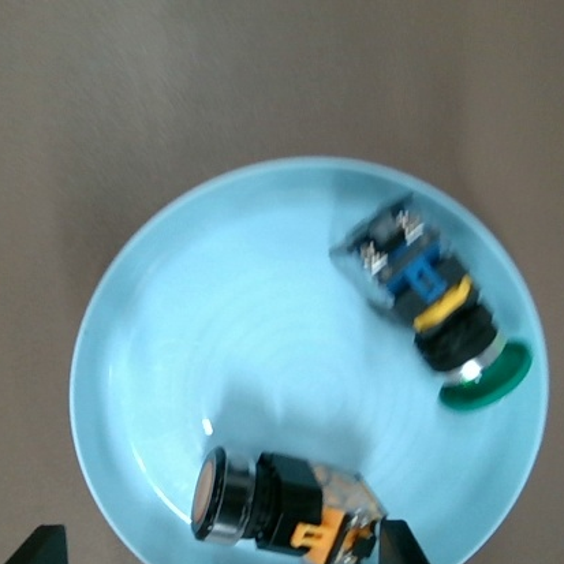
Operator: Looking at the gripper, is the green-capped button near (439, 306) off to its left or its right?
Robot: Right
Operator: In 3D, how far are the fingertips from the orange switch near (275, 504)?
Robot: 3.5 centimeters
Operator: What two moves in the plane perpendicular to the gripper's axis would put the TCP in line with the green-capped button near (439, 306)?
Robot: Right 7.1 centimeters, up 7.0 centimeters
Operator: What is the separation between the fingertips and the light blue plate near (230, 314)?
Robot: 8.7 centimeters
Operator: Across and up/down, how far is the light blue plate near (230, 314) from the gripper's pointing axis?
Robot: Left 0.2 centimeters, up 6.5 centimeters
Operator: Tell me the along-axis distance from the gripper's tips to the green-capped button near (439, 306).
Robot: 2.2 centimeters
